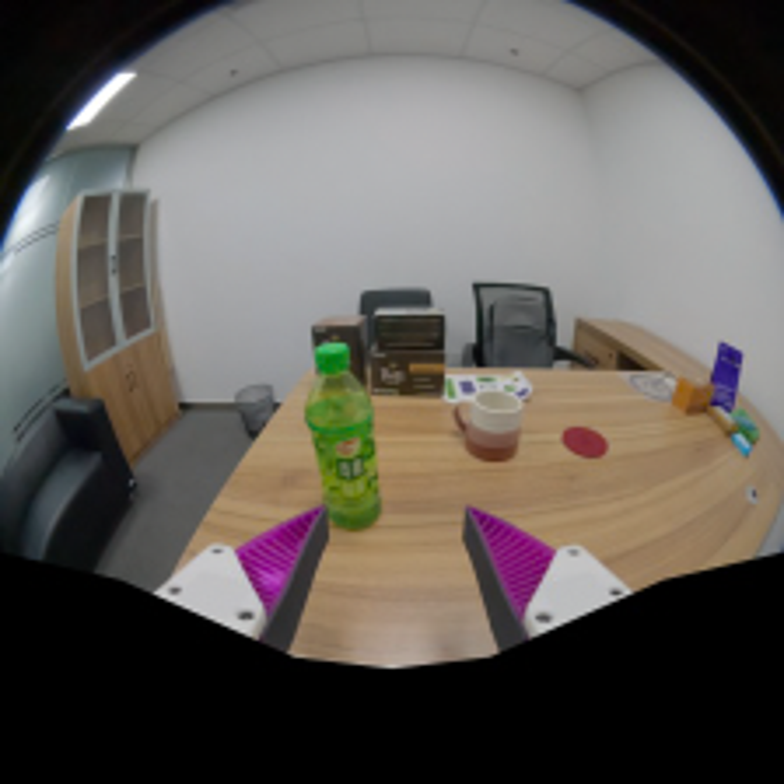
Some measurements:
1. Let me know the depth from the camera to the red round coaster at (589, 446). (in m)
0.418 m
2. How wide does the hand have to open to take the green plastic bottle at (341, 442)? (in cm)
5.5 cm
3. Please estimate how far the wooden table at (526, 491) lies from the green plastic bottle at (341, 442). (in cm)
24.8 cm
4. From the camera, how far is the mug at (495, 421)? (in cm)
39.2 cm
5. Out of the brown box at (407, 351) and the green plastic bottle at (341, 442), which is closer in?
The green plastic bottle
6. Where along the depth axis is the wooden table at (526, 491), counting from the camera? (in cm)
35.2 cm
